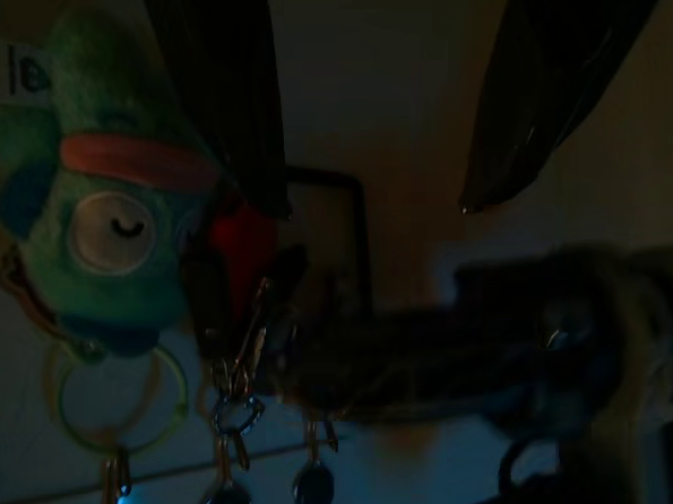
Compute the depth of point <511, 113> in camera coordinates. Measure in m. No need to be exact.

About 0.08 m from the camera.

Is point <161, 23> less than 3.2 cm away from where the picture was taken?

No

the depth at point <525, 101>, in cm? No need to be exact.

I'd say 8 cm.

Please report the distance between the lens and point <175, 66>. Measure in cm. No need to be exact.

Estimated at 7 cm.

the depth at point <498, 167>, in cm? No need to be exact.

Depth: 9 cm.

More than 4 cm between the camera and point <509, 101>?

Yes

